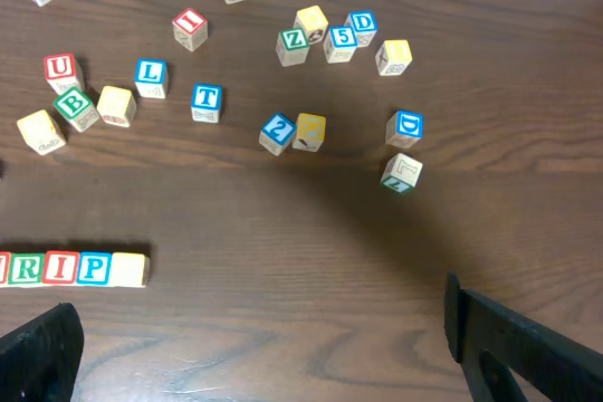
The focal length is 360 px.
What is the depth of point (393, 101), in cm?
45.6
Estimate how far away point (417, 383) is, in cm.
36.8
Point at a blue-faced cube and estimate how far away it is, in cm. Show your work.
Pixel: (279, 128)
Opposite edges: (266, 147), (289, 119)
Apparent span = sqrt((289 - 266)**2 + (147 - 119)**2) = 36 px
Real span ~ 3.9 cm
Depth = focal length * real span / apparent span = 360 * 3.9 / 36 = 39.0 cm
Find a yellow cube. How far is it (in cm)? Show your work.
Pixel: (116, 104)
Opposite edges: (112, 123), (121, 88)
Apparent span = sqrt((121 - 112)**2 + (123 - 88)**2) = 36 px
Real span ~ 3.8 cm
Depth = focal length * real span / apparent span = 360 * 3.8 / 36 = 38.0 cm
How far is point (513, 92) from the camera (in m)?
0.479
